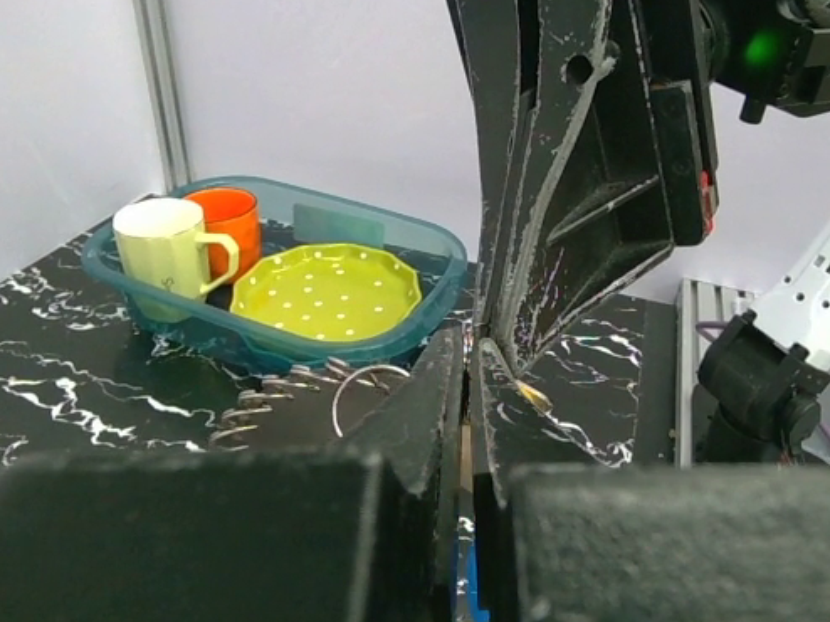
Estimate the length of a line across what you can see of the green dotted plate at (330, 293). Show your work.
Real size: about 19.3 cm
Opposite edges: (234, 293), (419, 293)
Size in the image = 419 - 234 = 185 px
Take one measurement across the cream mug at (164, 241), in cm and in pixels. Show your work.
Real size: about 11.4 cm
Opposite edges: (129, 206), (212, 289)
Size in the image = sqrt((212 - 129)^2 + (289 - 206)^2) = 117 px
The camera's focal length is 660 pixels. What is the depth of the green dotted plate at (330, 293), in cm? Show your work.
Depth = focal length * real size / size in the image = 660 * 19.3 / 185 = 68.9 cm
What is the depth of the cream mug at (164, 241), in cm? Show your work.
Depth = focal length * real size / size in the image = 660 * 11.4 / 117 = 64.3 cm
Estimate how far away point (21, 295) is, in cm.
70.8
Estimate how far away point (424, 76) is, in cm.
79.8
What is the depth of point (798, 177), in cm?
75.5
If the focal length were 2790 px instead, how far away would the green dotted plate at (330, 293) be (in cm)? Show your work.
Depth = focal length * real size / size in the image = 2790 * 19.3 / 185 = 291.1 cm
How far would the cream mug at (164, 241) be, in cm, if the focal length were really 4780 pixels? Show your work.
Depth = focal length * real size / size in the image = 4780 * 11.4 / 117 = 465.7 cm
